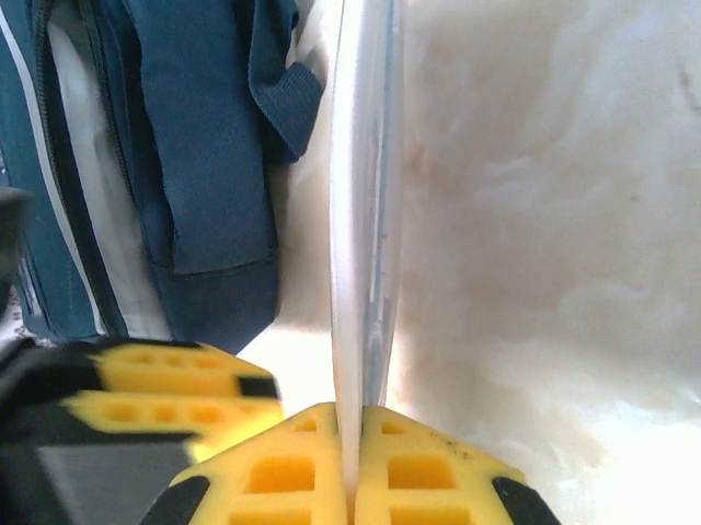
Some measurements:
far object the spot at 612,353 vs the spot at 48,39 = The spot at 48,39.
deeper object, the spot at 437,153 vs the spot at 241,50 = The spot at 241,50.
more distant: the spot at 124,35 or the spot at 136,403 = The spot at 124,35.
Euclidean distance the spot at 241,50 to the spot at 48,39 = 0.069 m.
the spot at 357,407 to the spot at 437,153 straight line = 0.085 m.
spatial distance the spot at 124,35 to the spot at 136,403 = 0.126 m.
